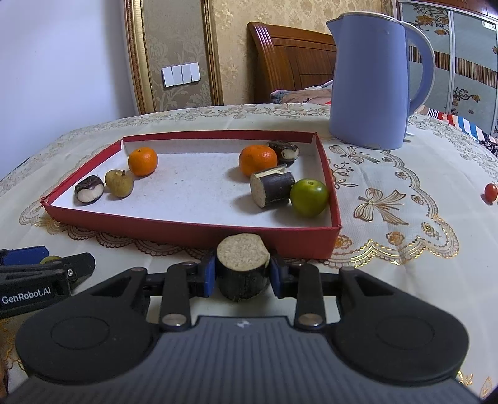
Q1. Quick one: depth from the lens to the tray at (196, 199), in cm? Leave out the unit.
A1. 24.1

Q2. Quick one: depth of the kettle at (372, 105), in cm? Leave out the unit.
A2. 30.3

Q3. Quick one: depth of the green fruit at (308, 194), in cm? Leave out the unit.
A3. 18.8

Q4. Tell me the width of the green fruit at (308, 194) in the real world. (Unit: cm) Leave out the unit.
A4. 3.3

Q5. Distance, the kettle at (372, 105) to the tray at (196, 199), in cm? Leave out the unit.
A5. 29.9

